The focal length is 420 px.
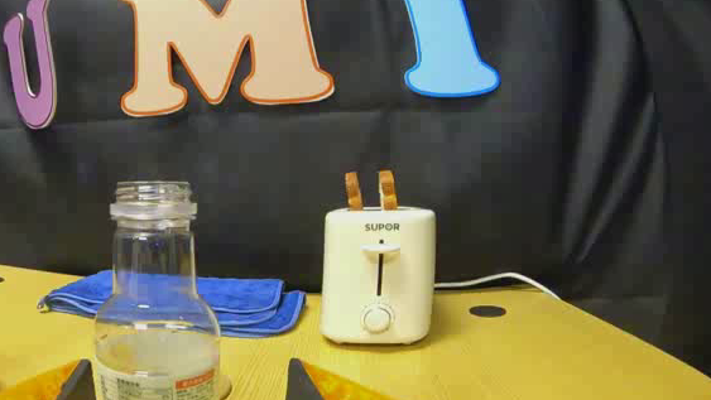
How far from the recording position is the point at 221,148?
635 millimetres

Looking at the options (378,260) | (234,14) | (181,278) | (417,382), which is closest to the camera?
(181,278)

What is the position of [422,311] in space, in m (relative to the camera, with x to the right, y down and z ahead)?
(0.080, 0.132, 0.426)

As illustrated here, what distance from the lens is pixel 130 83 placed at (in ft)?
2.08

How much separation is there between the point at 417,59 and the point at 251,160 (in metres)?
0.33

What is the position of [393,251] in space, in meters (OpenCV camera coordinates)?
(0.041, 0.059, 0.418)

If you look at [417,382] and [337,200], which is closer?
[417,382]

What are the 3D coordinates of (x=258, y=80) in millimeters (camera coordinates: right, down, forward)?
(-149, -223, 624)

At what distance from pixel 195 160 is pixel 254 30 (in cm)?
27.6

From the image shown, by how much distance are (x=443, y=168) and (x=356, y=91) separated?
19.3 centimetres

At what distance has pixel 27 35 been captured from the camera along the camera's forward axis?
643 millimetres

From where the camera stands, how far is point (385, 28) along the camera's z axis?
626mm

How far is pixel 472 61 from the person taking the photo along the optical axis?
628 millimetres

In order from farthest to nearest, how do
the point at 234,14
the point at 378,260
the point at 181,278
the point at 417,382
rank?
the point at 234,14 > the point at 378,260 > the point at 417,382 > the point at 181,278

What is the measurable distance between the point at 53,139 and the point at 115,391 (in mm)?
750

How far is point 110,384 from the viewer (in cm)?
13.7

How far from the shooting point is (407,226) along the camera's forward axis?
419 millimetres

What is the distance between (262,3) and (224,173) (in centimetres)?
34.7

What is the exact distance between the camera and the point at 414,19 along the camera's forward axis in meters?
0.62

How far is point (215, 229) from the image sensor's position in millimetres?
642

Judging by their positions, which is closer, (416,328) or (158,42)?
(416,328)

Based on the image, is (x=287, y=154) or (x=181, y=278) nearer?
(x=181, y=278)

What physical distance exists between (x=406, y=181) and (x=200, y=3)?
500mm
